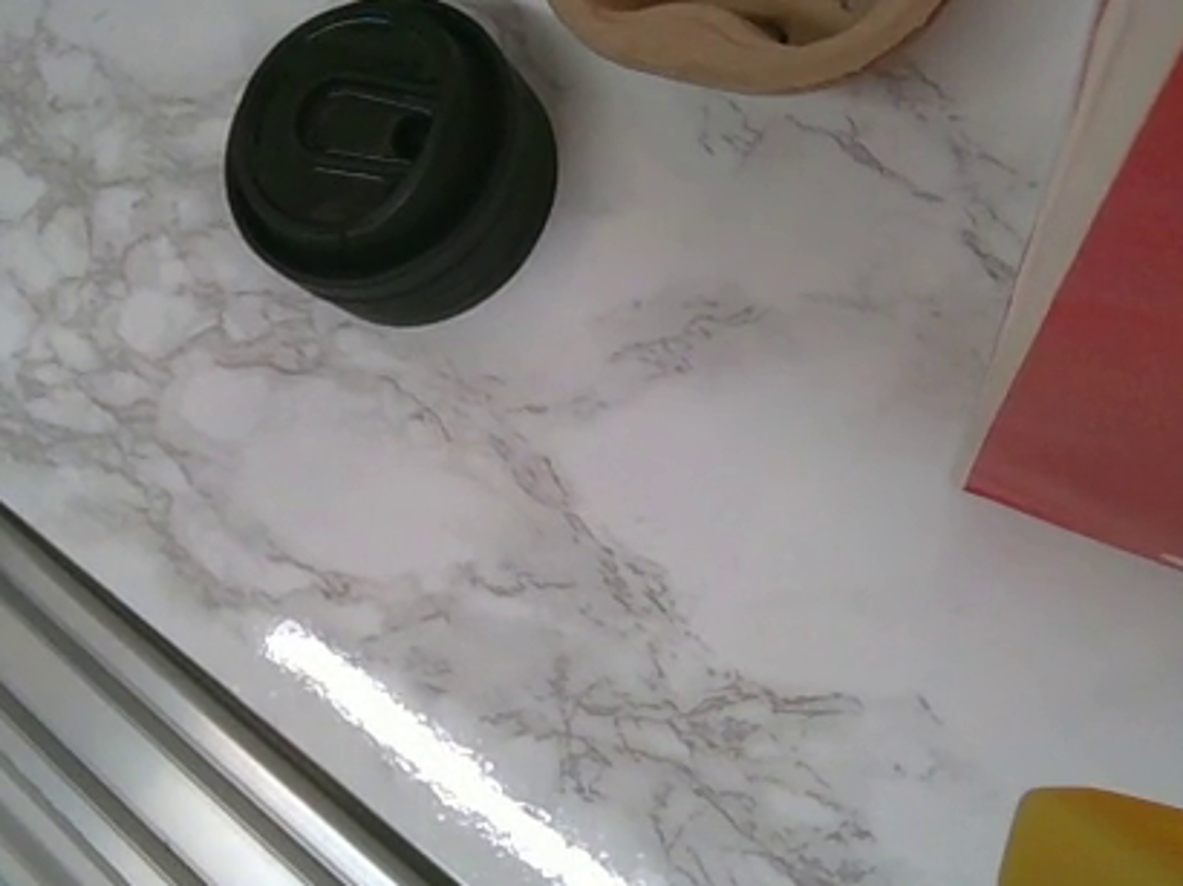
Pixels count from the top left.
Operator: In a mirrored copy of the camera image, which side of the aluminium rail at (93, 685) would the loose black lid at (393, 163) appear on: right or left?
Robot: left
Operator: If x increases rightward in the image, is the image x of the loose black lid at (393, 163) minus the image x of the aluminium rail at (93, 685) positive or negative?
Robot: positive
Operator: If y coordinates were measured upward from the bottom edge of the photo, which of the loose black lid at (393, 163) or the aluminium rail at (93, 685) would have the larger y?
Robot: the loose black lid
Operator: If this image were a map with north pointing up, which of the loose black lid at (393, 163) or the aluminium rail at (93, 685) would lie further north?
Robot: the loose black lid
